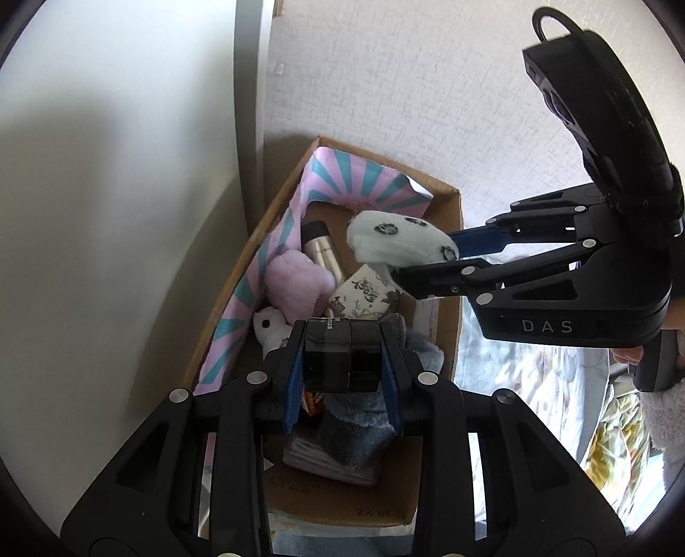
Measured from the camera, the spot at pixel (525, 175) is 0.222 m away.
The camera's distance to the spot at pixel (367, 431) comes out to 0.163 m.
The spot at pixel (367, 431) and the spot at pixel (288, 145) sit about 0.305 m from each other.
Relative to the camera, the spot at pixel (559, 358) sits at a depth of 0.321 m.
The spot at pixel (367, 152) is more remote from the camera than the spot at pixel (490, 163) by 0.042 m.
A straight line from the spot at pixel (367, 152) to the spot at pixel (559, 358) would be 0.449 m long.
